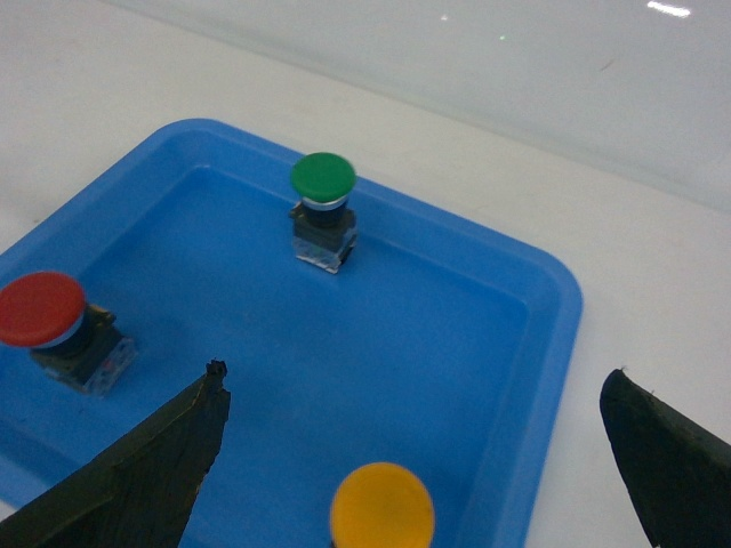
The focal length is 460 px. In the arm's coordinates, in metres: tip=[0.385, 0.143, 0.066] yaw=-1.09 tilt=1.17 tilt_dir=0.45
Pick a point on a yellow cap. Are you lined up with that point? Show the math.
Yellow cap: at (383, 507)
Spot straight below the gripper: (384, 484)
Offset right in the picture ≈ -0.001 m
Offset up in the picture ≈ -0.008 m
Picture right, in the arm's axes = (cos(yaw), sin(yaw)) = (cos(-1.09), sin(-1.09)) = (0.462, -0.887)
Picture up, in the arm's axes = (-sin(yaw), cos(yaw)) = (0.887, 0.462)
Move = offset right × picture right + offset up × picture up = -0.001 × (0.462, -0.887) + (-0.008) × (0.887, 0.462) = (-0.008, -0.003) m
New position = tip + move = (0.385, 0.143) + (-0.008, -0.003) = (0.377, 0.140) m
Length of the move = √((-0.008)² + (-0.003)²) = 0.009 m
Lined up (within 0.02 m)? 0.009 < 0.02, so yes
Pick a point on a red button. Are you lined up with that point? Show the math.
Red button: at (40, 309)
Spot straight below the gripper: (384, 484)
Offset right in the picture ≈ -0.155 m
Offset up in the picture ≈ 0.068 m
Picture right, in the arm's axes = (cos(yaw), sin(yaw)) = (cos(-1.09), sin(-1.09)) = (0.462, -0.887)
Picture up, in the arm's axes = (-sin(yaw), cos(yaw)) = (0.887, 0.462)
Move = offset right × picture right + offset up × picture up = -0.155 × (0.462, -0.887) + 0.068 × (0.887, 0.462) = (-0.011, 0.169) m
New position = tip + move = (0.385, 0.143) + (-0.011, 0.169) = (0.374, 0.312) m
Length of the move = √((-0.011)² + 0.169²) = 0.169 m
Lined up (within 0.02 m)? 0.169 ≥ 0.02, so no
